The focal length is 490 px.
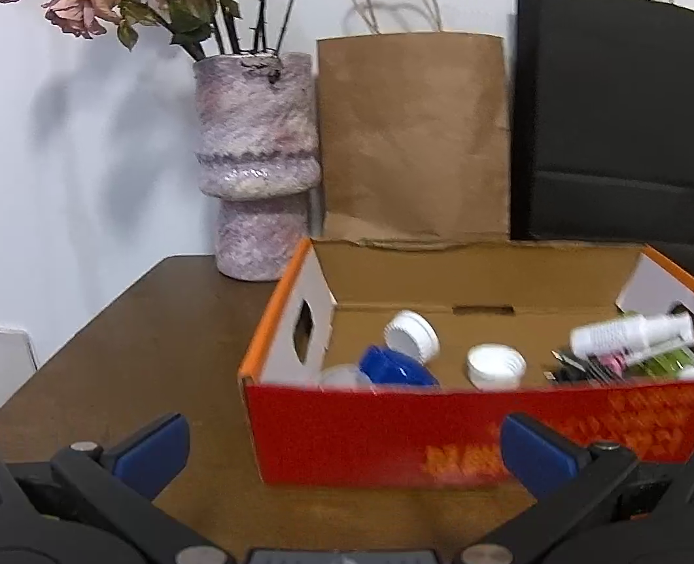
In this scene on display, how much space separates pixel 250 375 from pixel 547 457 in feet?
0.50

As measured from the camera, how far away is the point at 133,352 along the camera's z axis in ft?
1.26

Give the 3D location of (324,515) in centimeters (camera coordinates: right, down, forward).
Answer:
(-1.1, 11.9, 23.0)

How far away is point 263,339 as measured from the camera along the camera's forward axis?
10.15 inches

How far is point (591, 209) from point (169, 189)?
0.52 m

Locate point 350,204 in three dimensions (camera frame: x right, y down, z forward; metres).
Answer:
(0.004, -0.086, 0.539)

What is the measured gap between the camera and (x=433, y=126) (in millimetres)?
487

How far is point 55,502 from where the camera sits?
0.08m

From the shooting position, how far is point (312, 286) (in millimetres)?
388

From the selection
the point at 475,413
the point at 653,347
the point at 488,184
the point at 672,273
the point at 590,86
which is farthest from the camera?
the point at 488,184

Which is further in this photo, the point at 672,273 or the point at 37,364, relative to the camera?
the point at 37,364

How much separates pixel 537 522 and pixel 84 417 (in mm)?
322

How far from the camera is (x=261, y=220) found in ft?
1.64

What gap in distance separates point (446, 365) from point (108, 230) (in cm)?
52.9

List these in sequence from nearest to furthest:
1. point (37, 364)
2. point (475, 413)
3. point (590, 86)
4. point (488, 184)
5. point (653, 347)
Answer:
point (475, 413) → point (653, 347) → point (590, 86) → point (488, 184) → point (37, 364)

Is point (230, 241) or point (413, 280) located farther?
point (230, 241)

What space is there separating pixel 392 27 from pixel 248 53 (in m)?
0.19

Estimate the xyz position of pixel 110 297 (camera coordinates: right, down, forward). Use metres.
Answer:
(-0.364, 0.022, 0.691)

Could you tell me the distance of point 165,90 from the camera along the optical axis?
567 mm

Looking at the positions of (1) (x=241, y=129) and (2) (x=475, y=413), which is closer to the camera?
(2) (x=475, y=413)

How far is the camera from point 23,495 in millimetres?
66

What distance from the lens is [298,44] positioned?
53.0 cm
